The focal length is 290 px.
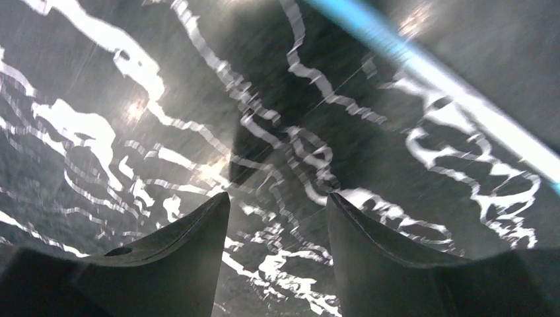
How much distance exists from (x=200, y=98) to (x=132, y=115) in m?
0.037

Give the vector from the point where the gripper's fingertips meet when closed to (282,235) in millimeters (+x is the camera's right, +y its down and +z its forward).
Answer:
(3, 26, 28)

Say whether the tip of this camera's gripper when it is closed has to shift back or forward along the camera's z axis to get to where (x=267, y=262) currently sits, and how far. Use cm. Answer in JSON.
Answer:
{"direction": "forward", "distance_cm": 4.8}

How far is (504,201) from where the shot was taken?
14.0 centimetres

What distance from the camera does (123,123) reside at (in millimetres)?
139

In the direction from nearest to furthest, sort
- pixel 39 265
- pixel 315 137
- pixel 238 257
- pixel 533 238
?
pixel 39 265, pixel 315 137, pixel 533 238, pixel 238 257

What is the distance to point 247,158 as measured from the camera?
5.62 inches

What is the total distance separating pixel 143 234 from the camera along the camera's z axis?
0.638 ft

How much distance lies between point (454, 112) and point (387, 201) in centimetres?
5.5

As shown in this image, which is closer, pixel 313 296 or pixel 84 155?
pixel 84 155

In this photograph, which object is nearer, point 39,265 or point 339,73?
point 39,265

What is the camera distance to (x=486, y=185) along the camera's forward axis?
135 mm

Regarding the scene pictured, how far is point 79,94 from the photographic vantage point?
13.2 cm

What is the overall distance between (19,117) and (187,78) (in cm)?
9.8

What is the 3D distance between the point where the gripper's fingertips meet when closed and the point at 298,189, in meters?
0.012

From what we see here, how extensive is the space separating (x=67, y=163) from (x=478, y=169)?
0.705 ft

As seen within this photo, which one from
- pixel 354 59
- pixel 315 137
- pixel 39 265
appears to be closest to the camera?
pixel 39 265

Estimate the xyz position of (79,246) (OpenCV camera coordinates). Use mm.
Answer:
(-153, 65, 215)

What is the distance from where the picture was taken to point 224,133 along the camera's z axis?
0.443ft

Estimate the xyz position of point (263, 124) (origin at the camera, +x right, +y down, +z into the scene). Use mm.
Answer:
(-8, -17, 130)

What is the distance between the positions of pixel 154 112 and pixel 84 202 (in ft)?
0.312

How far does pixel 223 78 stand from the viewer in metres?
0.119

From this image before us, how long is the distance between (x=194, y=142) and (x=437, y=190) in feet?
0.402

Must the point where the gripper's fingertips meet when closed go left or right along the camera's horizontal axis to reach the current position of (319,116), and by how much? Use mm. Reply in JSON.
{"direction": "right", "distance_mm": 19}

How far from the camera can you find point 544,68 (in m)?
0.101

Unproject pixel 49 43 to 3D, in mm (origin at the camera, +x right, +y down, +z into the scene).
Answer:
(-97, -49, 118)

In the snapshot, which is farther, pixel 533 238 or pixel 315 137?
pixel 533 238
